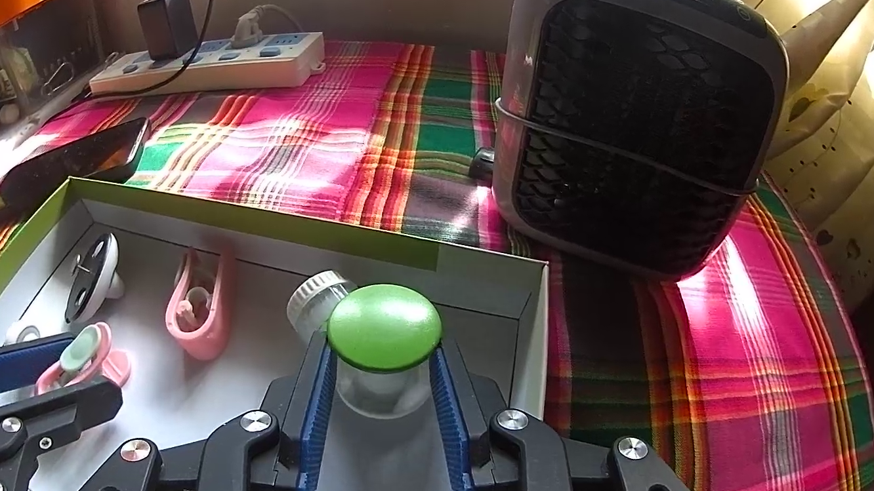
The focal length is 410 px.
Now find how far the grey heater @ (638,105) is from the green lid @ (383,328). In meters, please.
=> Roughly 0.11 meters in a straight line.
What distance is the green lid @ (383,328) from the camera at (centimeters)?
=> 11 centimeters.
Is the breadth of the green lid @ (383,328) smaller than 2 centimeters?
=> nope
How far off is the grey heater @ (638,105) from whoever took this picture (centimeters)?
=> Its depth is about 11 centimeters.
